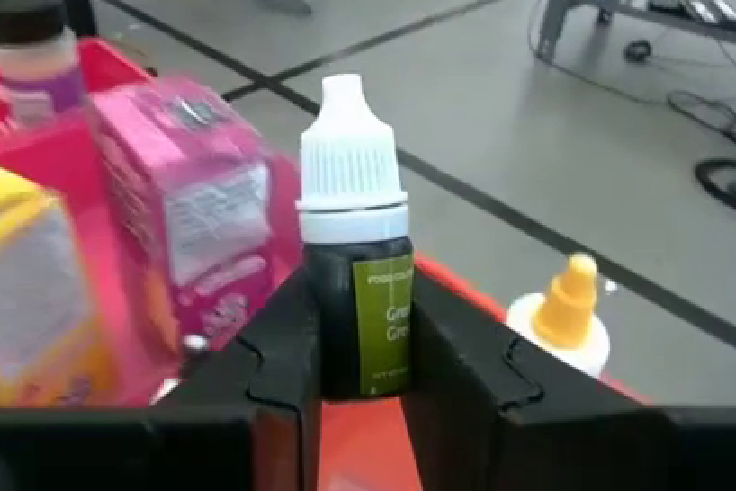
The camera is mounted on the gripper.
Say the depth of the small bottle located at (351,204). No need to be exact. 8cm
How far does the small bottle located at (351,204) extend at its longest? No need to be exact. 5cm
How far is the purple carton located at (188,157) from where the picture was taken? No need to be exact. 18cm
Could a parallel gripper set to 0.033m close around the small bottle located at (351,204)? yes
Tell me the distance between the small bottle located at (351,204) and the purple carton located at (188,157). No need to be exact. 10cm
